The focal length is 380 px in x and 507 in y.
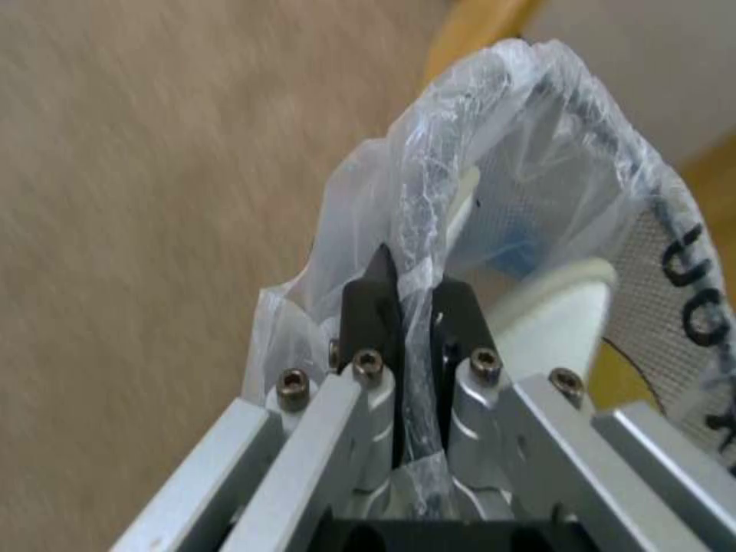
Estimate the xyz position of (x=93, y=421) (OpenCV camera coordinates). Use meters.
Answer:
(-0.255, 0.100, 0.338)

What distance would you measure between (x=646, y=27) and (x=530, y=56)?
112.9 centimetres

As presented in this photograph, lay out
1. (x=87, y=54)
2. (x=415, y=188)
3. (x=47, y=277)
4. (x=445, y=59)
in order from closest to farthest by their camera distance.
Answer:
(x=415, y=188), (x=47, y=277), (x=87, y=54), (x=445, y=59)

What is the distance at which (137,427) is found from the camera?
1.158 feet

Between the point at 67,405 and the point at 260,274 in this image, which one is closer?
the point at 67,405

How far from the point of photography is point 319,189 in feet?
1.815

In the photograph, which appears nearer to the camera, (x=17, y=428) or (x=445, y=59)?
(x=17, y=428)

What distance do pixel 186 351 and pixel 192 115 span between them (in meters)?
0.241

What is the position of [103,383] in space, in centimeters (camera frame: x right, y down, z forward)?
(-25.4, 7.7, 35.0)

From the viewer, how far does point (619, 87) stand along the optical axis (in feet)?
3.432

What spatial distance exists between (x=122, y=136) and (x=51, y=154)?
0.228 feet

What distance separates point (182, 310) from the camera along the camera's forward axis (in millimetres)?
406

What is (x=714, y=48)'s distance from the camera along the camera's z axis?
938mm

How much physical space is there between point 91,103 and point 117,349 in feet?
0.743

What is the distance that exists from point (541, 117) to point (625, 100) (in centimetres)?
117.4

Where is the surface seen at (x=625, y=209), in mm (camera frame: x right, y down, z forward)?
(130, -26, 184)

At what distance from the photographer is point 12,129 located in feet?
1.236

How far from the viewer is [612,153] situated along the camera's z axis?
173mm

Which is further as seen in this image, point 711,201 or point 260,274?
point 711,201

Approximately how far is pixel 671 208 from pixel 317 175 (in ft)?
1.486

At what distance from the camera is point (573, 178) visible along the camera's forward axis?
0.591 feet

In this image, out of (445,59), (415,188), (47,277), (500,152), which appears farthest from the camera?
(445,59)

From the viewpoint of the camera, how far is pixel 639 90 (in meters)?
1.041
